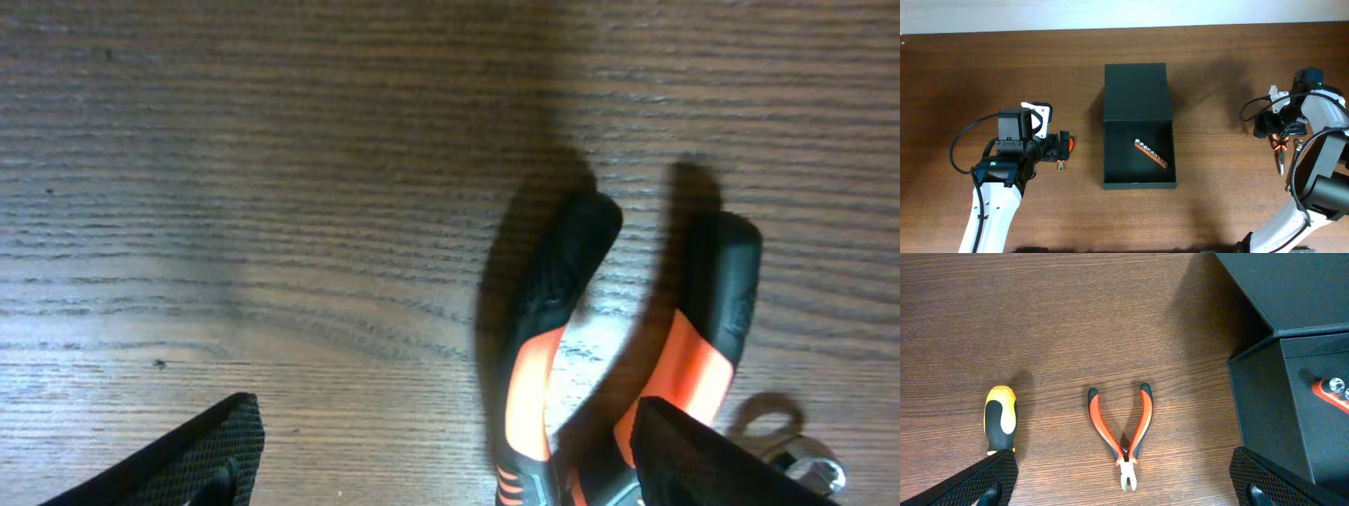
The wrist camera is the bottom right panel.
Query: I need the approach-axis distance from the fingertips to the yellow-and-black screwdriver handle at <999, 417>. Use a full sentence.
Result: The yellow-and-black screwdriver handle at <999, 417> lies ahead of the gripper tips, along the gripper axis, by 10.5 cm.
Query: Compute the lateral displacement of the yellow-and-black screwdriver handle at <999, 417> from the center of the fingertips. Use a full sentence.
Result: Compared with the fingertips, the yellow-and-black screwdriver handle at <999, 417> sits off to the side by 11.7 cm left.
